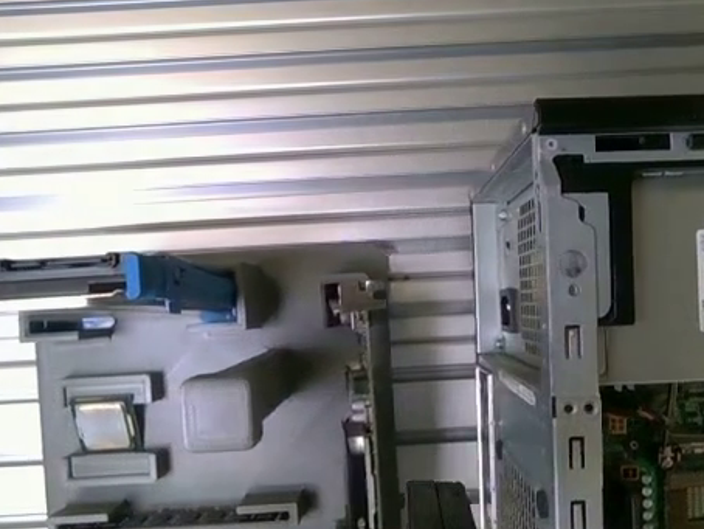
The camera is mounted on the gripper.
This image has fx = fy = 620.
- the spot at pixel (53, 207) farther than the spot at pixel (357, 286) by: 137 mm
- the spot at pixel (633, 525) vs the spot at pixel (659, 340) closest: The spot at pixel (659, 340)
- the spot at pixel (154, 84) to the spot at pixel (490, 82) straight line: 206 mm
